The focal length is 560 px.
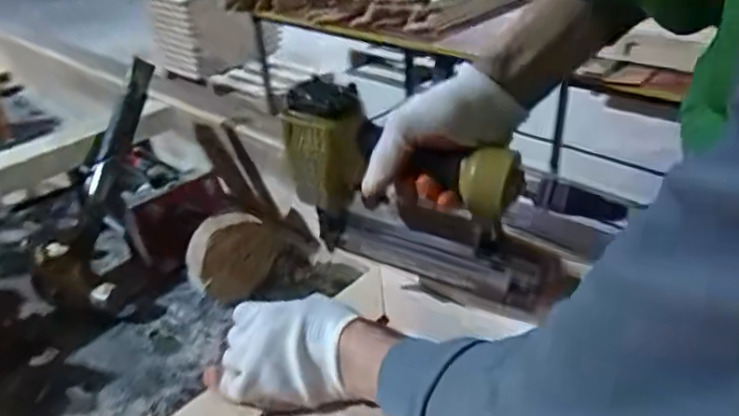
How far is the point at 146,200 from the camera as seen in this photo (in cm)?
60.7

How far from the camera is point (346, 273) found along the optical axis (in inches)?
25.48

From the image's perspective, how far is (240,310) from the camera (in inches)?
19.96

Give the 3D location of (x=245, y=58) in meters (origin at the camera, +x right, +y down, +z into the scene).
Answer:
(-0.625, -0.757, 2.833)

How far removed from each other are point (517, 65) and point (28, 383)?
51.6cm

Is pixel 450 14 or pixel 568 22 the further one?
pixel 450 14

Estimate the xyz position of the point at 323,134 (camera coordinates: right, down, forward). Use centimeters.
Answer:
(-3.8, -5.9, 45.5)

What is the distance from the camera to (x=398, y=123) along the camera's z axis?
1.381ft

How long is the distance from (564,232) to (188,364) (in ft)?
1.206

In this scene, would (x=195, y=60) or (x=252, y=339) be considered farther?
(x=195, y=60)

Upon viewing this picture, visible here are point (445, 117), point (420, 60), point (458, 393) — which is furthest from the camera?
point (420, 60)

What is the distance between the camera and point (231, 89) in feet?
9.169

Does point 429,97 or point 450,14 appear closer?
point 429,97

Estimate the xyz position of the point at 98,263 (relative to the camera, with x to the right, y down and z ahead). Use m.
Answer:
(-0.336, 0.069, 0.695)

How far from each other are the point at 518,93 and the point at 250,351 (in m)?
0.301

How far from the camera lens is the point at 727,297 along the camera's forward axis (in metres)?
0.147

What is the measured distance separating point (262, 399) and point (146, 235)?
0.813ft

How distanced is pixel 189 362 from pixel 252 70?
2467 millimetres

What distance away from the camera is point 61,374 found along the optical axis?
0.535 metres

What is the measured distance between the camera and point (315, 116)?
45.3 centimetres

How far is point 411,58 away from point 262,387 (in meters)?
2.195

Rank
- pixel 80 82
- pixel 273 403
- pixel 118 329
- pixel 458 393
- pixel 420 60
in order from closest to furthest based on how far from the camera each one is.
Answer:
pixel 458 393 < pixel 273 403 < pixel 118 329 < pixel 80 82 < pixel 420 60

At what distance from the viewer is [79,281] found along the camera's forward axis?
591 millimetres
